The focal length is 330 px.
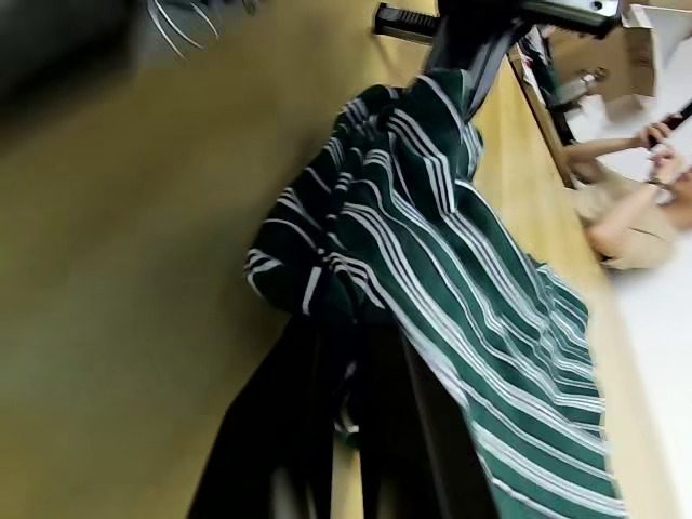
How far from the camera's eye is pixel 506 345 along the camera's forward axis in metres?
0.17

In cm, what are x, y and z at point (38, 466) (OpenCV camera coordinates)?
(-6.5, 3.9, 6.7)

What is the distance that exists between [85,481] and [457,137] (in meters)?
0.16

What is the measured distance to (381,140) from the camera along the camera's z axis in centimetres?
13.6

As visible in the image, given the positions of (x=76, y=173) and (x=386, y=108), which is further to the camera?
(x=386, y=108)

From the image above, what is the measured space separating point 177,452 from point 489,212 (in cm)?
15.8

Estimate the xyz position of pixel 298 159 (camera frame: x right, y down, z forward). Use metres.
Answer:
(-0.022, -0.056, 0.153)

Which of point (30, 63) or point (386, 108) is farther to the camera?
point (386, 108)

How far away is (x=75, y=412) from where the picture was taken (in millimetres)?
75

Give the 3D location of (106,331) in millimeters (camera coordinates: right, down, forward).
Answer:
(-61, 13, 84)

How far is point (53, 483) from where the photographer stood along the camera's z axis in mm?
68

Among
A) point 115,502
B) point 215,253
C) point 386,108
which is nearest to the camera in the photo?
point 115,502

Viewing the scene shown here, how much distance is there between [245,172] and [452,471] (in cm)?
11.9

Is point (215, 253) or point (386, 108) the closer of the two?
point (215, 253)

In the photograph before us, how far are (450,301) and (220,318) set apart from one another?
87 millimetres

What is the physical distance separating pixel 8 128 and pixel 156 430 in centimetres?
8.6

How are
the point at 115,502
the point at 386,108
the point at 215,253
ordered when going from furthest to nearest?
the point at 386,108
the point at 215,253
the point at 115,502

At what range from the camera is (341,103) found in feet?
0.64

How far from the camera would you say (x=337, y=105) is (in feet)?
0.63

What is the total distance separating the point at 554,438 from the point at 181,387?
0.637ft

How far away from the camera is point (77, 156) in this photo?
0.09 m

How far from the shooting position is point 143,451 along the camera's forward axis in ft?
0.27

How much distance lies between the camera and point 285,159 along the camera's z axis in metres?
0.15
